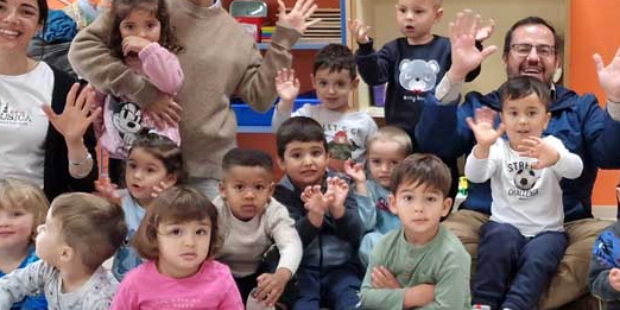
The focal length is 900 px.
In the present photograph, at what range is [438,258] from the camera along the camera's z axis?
8.26 ft

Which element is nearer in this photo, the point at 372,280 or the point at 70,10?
the point at 372,280

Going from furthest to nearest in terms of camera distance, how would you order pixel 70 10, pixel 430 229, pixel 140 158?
pixel 70 10
pixel 140 158
pixel 430 229

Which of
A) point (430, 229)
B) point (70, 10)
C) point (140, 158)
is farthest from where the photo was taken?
point (70, 10)

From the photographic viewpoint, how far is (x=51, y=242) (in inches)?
95.8

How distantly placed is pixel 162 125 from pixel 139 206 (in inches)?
11.1

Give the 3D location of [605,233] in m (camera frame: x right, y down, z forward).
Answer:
(0.87, 0.23, 2.56)

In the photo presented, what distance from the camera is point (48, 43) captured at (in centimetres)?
437

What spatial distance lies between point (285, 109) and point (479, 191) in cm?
78

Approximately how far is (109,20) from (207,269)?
3.59 ft

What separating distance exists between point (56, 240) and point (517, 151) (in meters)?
1.46

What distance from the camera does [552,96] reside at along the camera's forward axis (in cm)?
319

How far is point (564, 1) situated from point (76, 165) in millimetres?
2611

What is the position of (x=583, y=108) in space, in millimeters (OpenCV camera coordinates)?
(988, -169, 3150)

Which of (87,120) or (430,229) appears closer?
(430,229)

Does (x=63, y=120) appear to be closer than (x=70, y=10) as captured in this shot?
Yes

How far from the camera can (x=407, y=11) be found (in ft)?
11.3

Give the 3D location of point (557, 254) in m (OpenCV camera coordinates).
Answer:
(0.82, 0.33, 2.87)

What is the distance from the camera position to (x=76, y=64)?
3065 mm

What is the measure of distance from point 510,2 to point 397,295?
256cm

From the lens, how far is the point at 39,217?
2.76 metres

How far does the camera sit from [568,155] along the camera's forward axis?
291cm

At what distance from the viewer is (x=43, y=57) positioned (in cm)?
416
